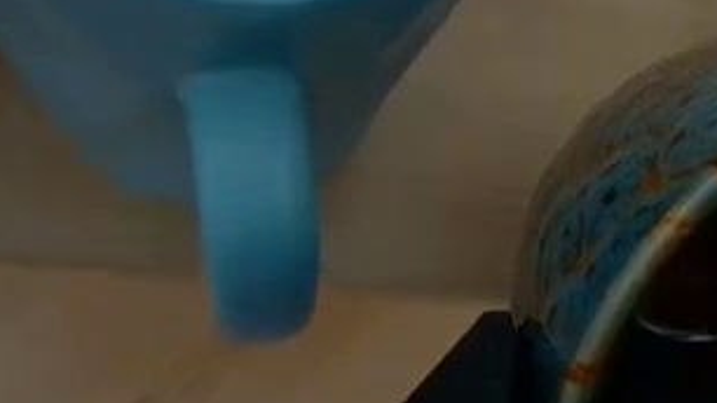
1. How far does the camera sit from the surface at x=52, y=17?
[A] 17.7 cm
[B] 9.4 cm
B
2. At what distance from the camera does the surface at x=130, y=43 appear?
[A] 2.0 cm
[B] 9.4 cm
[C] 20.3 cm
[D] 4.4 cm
B
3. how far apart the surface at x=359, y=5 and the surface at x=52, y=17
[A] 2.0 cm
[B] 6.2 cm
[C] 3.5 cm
C
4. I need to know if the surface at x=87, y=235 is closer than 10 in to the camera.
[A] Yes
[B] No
A
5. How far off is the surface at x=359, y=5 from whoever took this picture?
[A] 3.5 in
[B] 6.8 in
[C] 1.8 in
A
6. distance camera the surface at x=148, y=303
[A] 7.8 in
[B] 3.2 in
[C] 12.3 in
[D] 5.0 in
C
